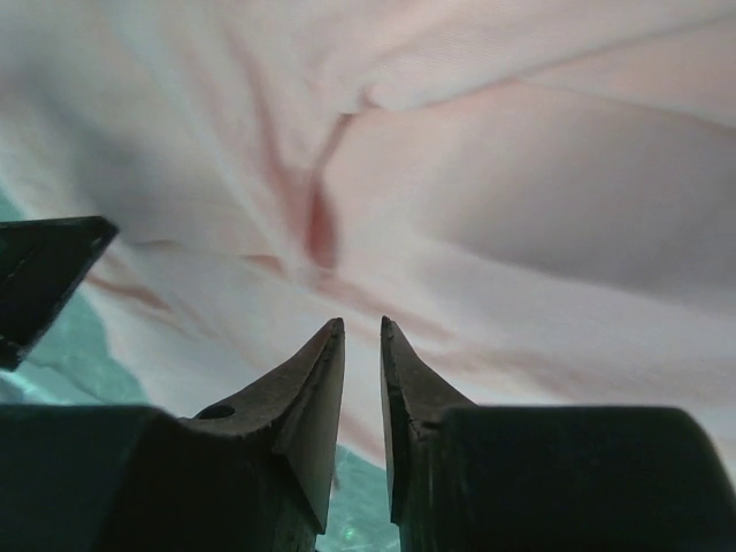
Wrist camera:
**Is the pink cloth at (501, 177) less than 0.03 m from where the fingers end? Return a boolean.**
false

